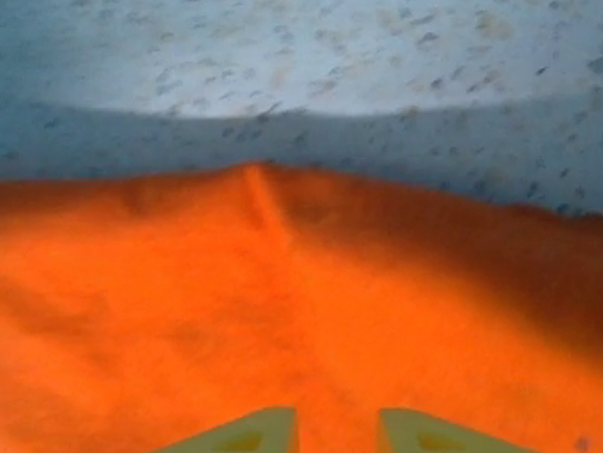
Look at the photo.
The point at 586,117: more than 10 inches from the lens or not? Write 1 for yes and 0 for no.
0
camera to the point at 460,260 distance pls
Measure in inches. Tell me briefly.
5.3 inches or so.
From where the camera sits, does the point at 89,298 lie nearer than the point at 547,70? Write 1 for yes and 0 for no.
0
